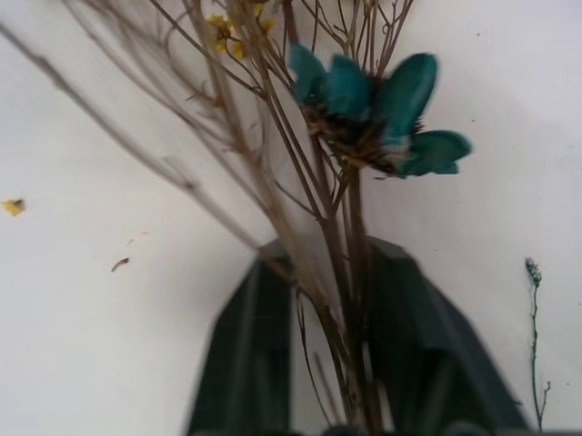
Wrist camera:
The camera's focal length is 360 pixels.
Operator: How far is the surface at (547,255) away from the teal flower at (376,95)? Round it.
Robot: The vector from the surface at (547,255) to the teal flower at (376,95) has a length of 9 cm.
Operator: How far away from the viewer does the teal flower at (376,95) sit? Round it.
Robot: By my estimate, the teal flower at (376,95) is 8 cm from the camera.
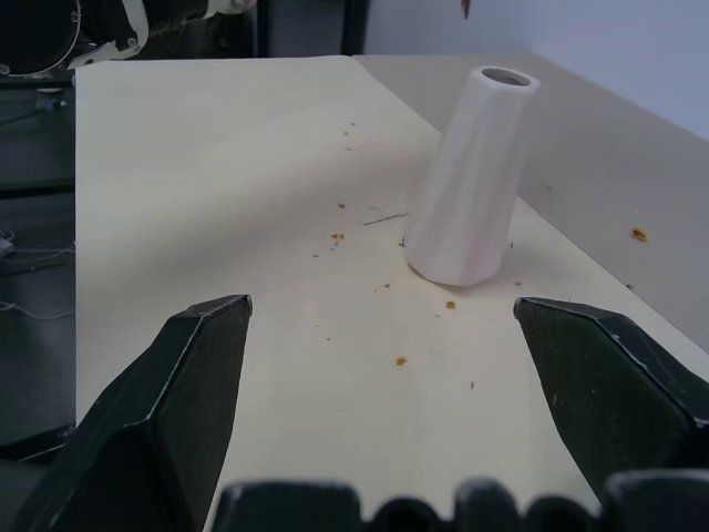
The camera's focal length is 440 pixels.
Operator: How far is the slim vase at (472,177) away from the surface at (189,341)? Round it.
Robot: The vector from the slim vase at (472,177) to the surface at (189,341) has a length of 24 cm.
Operator: How far away from the viewer does the surface at (587,400) sit? Round it.
Robot: By my estimate, the surface at (587,400) is 8 cm from the camera.
